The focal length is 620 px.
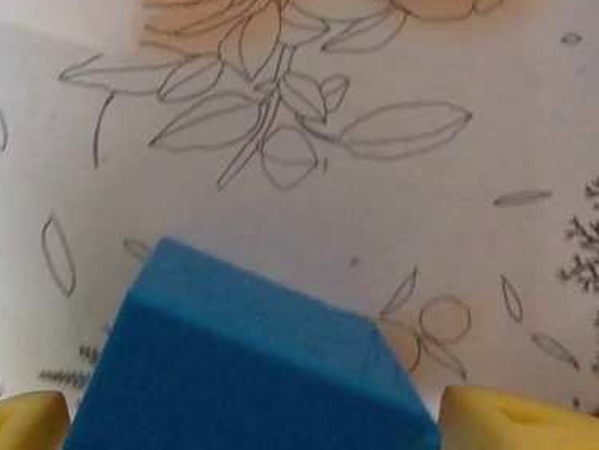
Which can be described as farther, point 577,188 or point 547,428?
point 577,188

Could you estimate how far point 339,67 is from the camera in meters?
0.097

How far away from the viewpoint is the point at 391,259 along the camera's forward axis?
0.338ft

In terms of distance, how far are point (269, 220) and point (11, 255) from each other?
0.138 feet

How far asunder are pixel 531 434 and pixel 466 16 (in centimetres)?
6.1

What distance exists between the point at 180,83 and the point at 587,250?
0.072 metres

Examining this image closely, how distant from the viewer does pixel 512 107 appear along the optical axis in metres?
0.100

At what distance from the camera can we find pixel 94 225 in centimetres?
9.7

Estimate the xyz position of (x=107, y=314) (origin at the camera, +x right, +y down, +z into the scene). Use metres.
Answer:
(-0.031, 0.014, 0.100)

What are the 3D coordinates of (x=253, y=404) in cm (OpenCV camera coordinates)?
(-0.6, 2.1, 7.4)

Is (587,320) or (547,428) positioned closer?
(547,428)

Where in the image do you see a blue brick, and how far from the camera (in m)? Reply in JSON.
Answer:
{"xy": [243, 430], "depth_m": 0.074}

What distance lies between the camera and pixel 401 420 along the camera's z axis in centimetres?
7.6

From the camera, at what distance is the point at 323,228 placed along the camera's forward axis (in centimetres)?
10.1

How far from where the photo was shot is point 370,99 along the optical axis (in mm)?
98

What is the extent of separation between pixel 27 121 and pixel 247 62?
3.6 centimetres

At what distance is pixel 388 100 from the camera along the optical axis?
0.322 feet
